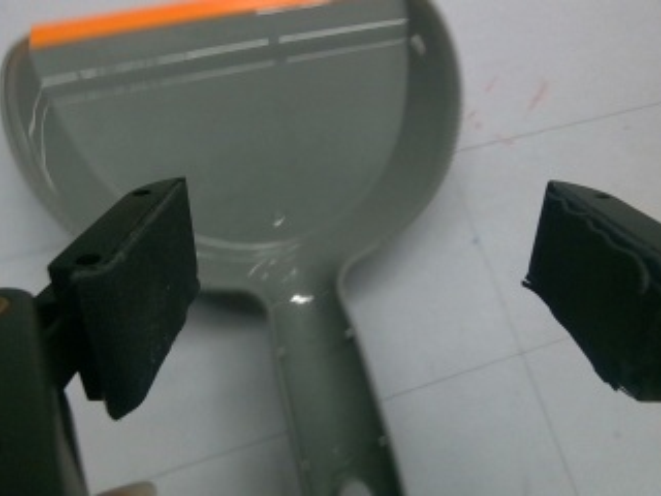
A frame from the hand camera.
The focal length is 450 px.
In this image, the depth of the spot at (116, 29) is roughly 20.7 cm.
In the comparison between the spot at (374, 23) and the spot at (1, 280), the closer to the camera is the spot at (1, 280).
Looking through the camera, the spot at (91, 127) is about 19.5 cm away.
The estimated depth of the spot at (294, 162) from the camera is 19.8 cm.
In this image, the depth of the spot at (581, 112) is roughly 21.6 cm.
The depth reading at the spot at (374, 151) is 20.2 cm.
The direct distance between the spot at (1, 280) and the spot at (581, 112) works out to 26.5 cm.
